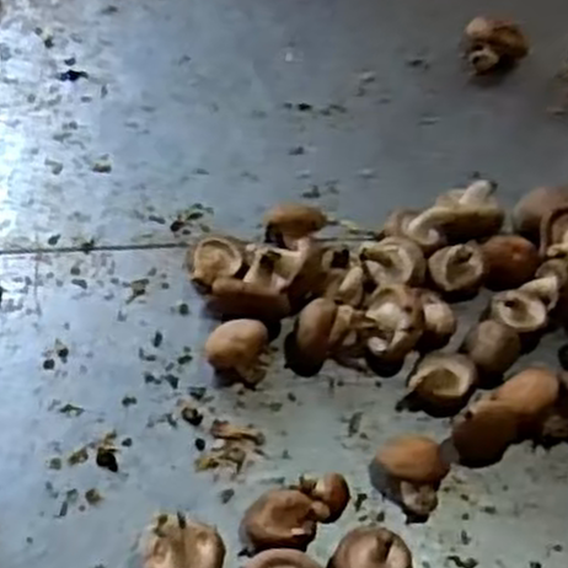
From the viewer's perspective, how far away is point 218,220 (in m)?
0.740

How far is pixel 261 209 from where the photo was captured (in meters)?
0.753

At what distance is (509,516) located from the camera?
0.597 m

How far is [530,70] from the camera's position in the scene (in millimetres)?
906

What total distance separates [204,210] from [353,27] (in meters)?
0.297

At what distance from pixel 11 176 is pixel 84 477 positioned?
0.281 m

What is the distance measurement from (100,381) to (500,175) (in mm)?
391

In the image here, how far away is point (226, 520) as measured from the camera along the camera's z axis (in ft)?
1.874

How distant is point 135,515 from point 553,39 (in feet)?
2.048

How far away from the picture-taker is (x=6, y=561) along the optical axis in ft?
1.754

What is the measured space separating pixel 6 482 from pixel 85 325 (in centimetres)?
13.2

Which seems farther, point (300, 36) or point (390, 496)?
point (300, 36)

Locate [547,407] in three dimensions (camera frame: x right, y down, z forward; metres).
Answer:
(0.172, 0.082, 0.619)

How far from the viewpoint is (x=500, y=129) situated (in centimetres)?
84.5

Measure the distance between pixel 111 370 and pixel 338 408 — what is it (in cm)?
15.7

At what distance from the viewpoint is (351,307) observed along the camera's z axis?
0.646 metres

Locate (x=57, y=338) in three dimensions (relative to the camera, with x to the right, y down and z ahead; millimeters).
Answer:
(-158, 38, 644)

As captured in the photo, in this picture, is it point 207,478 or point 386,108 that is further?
point 386,108

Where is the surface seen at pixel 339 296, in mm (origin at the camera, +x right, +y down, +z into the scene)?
(39, 10, 669)

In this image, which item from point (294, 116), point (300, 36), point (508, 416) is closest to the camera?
point (508, 416)

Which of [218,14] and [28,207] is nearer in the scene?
[28,207]

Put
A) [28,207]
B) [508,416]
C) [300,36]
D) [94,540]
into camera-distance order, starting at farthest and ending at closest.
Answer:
[300,36] > [28,207] > [508,416] > [94,540]

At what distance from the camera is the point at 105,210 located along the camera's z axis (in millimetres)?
732
